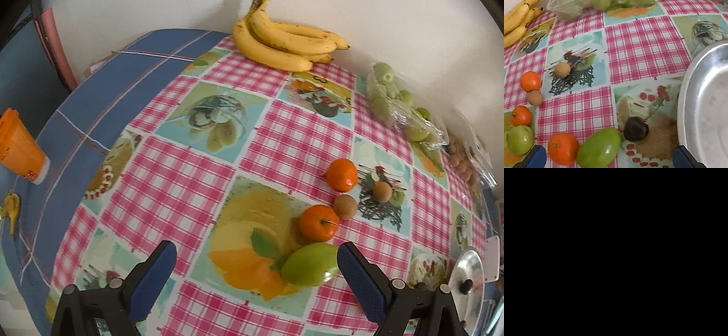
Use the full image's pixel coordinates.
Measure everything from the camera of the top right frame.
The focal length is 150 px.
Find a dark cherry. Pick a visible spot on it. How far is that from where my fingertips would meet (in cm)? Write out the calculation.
Where the fingertips would meet: pixel (609, 144), depth ≈ 12.9 cm
Dark cherry: pixel (636, 129), depth ≈ 15.7 cm
Forward = object depth − fingertip depth = 15.7 − 12.9 = 2.8 cm
Right of the fingertips ≈ 2.9 cm
Down from the fingertips ≈ -0.9 cm
Total distance = √(forward² + right² + down²) = √(2.8² + 2.9² + (-0.9)²) = 4.1 cm
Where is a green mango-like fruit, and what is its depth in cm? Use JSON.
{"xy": [598, 149], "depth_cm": 14.8}
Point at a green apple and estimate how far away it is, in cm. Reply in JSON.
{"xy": [520, 140], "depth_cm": 18.2}
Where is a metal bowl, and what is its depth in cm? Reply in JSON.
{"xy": [702, 92], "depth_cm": 16.3}
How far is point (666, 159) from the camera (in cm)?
15.3
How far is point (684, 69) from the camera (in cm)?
18.5
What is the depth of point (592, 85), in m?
0.21
